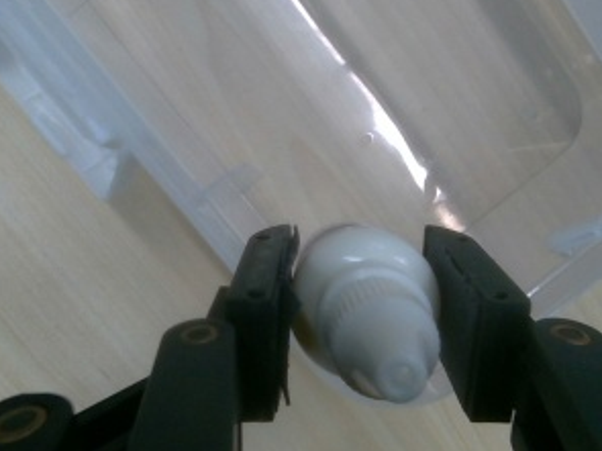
1. From the camera's point of view, is pixel (598, 247) or the small white bottle @ (372, 317) farther away?
Pixel (598, 247).
2. So how far is the small white bottle @ (372, 317) from pixel (11, 80)? No need to be exact. Spell it out.
Eighteen centimetres.
3. Next, the distance between pixel (288, 196) and pixel (596, 366). No need to be exact. Spell it out.
Nineteen centimetres.
4. I want to know how far pixel (288, 196) is from the camera. No need to be exact. Spell it out.
Twenty-four centimetres.
5. what depth is pixel (596, 366) at
No need to be exact. Spell it out.
Six centimetres.
6. What depth does the camera see pixel (207, 307) at? No need to be exact. Spell it out.
Twenty-four centimetres.
7. Check whether pixel (345, 435) lies at a greater depth than pixel (11, 80).
Yep.
8. Depth of pixel (384, 11) from the viewer? No need to be exact. Spell it out.
Twenty-three centimetres.
